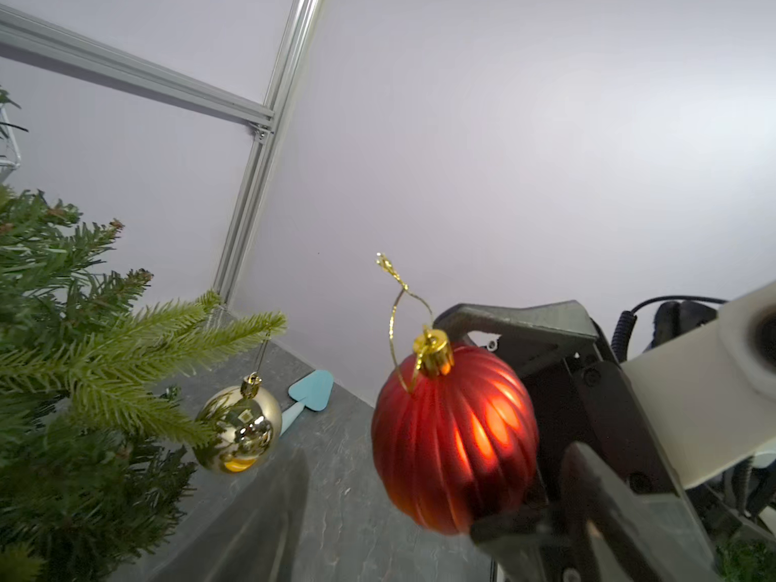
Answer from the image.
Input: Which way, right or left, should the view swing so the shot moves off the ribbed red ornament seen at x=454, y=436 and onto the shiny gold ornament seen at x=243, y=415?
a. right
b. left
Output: b. left
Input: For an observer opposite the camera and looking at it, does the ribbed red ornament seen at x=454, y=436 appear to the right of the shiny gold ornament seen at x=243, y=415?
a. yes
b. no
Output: b. no
